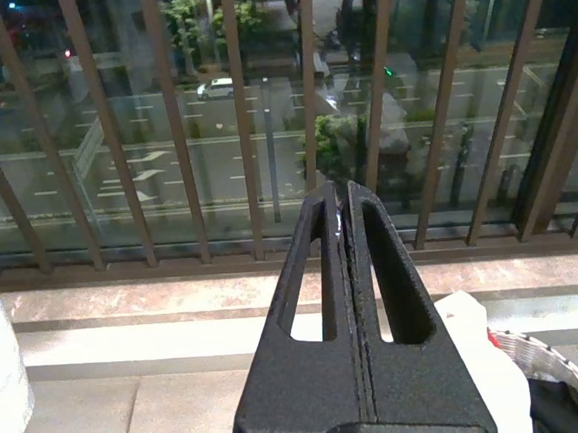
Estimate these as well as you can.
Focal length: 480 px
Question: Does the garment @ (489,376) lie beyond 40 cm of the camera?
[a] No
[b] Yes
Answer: b

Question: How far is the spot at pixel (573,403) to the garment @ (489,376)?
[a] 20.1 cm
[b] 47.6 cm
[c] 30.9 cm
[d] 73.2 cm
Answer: a

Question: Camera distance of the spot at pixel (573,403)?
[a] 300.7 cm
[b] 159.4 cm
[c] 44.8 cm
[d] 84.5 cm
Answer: d

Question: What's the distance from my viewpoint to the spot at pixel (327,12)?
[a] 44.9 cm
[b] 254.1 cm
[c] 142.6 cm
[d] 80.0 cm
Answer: d

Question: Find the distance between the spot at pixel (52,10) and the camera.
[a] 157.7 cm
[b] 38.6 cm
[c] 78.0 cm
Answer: c

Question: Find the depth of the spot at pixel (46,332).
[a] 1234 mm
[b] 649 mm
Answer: a

